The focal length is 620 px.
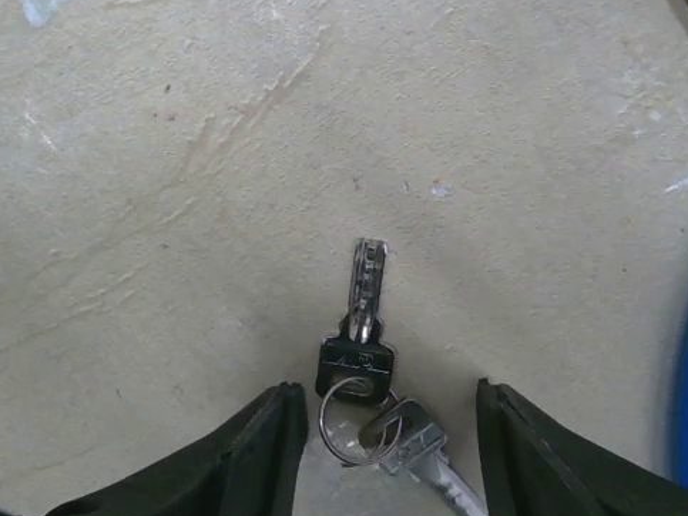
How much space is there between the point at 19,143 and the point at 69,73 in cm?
2.0

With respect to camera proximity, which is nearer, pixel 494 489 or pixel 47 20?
pixel 494 489

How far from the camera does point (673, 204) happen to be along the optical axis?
5.46 inches

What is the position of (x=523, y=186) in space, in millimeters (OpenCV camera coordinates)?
(42, -17, 141)

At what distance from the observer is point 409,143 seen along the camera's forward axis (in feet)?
0.463

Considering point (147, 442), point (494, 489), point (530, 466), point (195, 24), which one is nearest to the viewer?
point (530, 466)

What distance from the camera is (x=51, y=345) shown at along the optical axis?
15.8 centimetres

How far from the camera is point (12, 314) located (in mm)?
157

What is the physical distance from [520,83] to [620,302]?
0.058m

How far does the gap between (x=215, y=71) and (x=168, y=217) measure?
35mm

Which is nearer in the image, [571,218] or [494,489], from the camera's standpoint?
[494,489]

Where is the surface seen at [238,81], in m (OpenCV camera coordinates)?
(-0.023, -0.039, 0.142)

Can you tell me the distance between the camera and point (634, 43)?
5.22 inches

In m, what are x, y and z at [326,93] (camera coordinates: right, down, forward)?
(-0.004, -0.037, 0.140)

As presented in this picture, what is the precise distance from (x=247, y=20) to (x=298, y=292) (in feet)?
0.205

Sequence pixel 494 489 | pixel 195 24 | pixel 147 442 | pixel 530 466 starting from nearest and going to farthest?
pixel 530 466
pixel 494 489
pixel 195 24
pixel 147 442

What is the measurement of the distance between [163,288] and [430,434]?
74 millimetres

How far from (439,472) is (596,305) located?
0.058 m

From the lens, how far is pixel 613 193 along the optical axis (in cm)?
13.9

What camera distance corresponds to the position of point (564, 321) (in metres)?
0.146

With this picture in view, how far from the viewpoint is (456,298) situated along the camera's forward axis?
0.148 m

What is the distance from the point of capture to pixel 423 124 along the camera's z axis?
0.140 m
